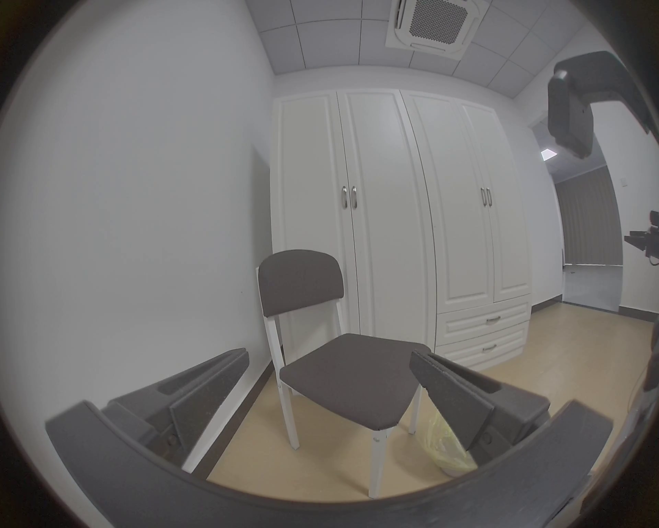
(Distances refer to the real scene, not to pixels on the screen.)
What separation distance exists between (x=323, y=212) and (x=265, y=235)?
24.06 inches

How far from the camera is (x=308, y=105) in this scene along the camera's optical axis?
0.82 m

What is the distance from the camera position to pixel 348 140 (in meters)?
0.81

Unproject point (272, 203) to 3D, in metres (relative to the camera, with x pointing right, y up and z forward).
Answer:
(-0.285, 0.305, 0.843)

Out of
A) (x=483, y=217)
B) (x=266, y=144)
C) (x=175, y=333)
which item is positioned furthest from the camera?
(x=266, y=144)

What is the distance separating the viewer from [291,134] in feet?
2.73

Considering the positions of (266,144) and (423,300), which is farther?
(266,144)

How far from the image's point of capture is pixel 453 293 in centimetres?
79.8

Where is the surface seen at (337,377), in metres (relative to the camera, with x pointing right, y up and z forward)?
(0.023, -0.305, 0.434)

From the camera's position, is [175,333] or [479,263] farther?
[479,263]

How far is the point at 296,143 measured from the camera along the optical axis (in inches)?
32.74

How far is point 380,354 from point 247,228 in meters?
0.96

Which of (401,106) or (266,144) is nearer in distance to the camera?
(401,106)

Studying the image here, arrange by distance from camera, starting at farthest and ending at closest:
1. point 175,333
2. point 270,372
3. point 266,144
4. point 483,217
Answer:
1. point 266,144
2. point 270,372
3. point 483,217
4. point 175,333

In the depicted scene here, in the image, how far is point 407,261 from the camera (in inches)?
31.91

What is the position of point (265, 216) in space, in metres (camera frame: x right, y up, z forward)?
(-0.477, 0.361, 1.263)

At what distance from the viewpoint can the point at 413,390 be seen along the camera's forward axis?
1.136ft

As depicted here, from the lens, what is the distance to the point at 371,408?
0.30 meters

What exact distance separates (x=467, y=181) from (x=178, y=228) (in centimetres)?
136.7

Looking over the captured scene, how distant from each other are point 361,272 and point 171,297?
76.5 cm

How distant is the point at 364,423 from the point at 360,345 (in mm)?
335

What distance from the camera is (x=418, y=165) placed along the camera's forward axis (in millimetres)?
793

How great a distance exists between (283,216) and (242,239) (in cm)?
29.9
